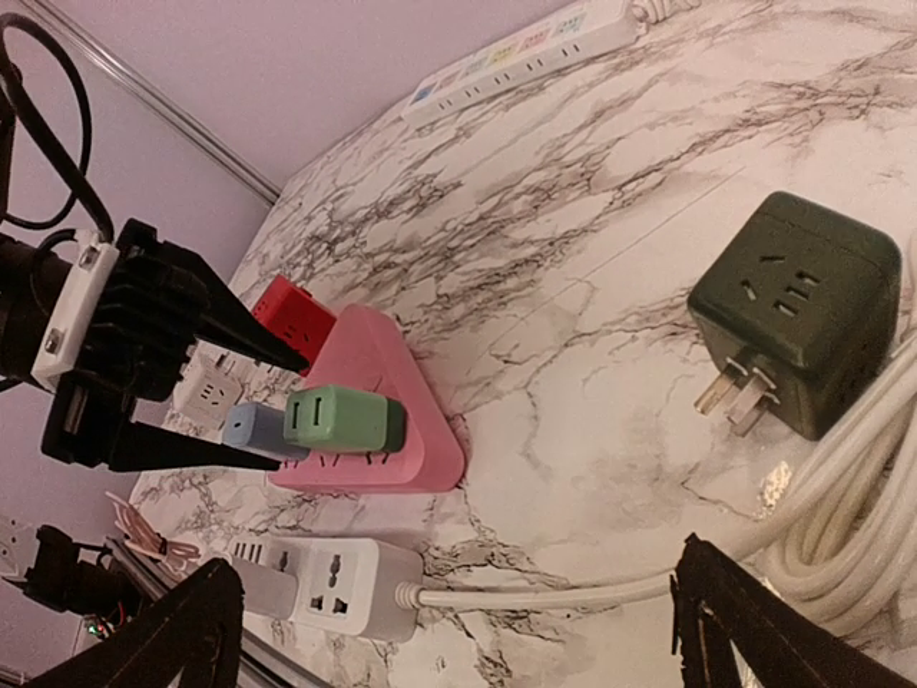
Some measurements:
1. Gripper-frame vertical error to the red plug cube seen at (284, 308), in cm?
down: 5.7 cm
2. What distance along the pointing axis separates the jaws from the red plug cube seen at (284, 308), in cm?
29.5 cm
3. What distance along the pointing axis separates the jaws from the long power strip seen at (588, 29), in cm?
38.8 cm
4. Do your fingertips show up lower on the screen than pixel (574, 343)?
yes
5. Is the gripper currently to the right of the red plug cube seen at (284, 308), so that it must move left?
yes
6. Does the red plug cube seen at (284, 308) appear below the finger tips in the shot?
no
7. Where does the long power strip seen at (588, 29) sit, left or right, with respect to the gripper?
right
